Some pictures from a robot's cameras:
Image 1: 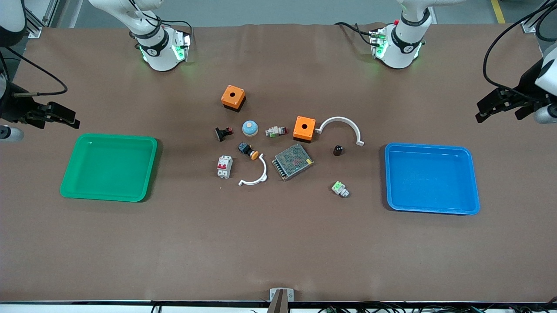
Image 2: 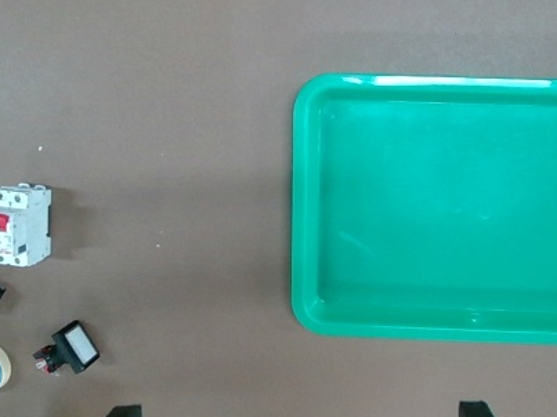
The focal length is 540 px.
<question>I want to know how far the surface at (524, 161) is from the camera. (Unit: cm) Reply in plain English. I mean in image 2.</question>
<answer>51.3 cm, roughly.</answer>
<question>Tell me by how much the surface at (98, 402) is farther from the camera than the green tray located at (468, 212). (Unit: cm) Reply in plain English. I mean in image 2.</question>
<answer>Around 10.4 cm deeper.</answer>
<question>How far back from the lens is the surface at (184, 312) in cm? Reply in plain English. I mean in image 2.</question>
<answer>Close to 59.7 cm.</answer>
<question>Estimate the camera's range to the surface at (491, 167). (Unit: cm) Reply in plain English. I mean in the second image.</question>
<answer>Close to 51.9 cm.</answer>
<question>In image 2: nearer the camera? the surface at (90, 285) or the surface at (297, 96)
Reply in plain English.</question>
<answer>I'd say the surface at (297, 96).</answer>
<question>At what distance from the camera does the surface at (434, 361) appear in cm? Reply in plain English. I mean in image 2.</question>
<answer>56.3 cm.</answer>
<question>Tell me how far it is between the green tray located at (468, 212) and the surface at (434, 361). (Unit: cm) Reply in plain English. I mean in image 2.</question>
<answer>My estimate is 16.8 cm.</answer>
